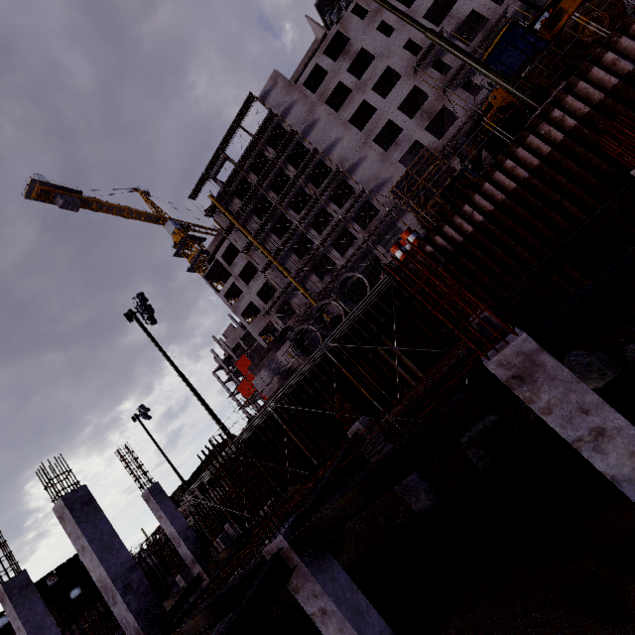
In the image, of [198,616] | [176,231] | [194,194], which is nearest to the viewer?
[198,616]

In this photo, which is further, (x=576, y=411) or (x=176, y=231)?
(x=176, y=231)

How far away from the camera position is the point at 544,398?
12.5 feet

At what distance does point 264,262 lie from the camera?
43.4 metres

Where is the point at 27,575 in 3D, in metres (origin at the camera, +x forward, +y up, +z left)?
(10.06, -8.19, 9.20)

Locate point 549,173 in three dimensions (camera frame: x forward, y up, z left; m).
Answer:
(11.23, 5.11, -8.20)

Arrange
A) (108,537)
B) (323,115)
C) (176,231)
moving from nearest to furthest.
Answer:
(108,537)
(323,115)
(176,231)

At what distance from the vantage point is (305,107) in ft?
129

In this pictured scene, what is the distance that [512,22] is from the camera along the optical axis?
45.7 ft

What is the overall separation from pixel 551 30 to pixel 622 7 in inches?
92.9

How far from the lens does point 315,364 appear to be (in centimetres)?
1523

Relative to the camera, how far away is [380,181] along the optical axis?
36.6 m

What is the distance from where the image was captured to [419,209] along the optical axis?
43.4ft

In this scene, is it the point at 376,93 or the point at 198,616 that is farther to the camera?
the point at 376,93

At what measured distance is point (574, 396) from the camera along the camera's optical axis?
3682mm

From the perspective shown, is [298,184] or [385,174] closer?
[385,174]

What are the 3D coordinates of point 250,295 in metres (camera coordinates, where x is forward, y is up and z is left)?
(44.72, 3.14, 9.43)

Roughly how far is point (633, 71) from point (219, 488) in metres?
35.7

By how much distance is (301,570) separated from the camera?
17.6ft

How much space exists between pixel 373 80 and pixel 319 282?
77.2 ft

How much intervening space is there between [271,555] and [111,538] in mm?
5226

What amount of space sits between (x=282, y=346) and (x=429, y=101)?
31.9 metres

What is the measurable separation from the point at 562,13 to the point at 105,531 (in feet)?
79.5
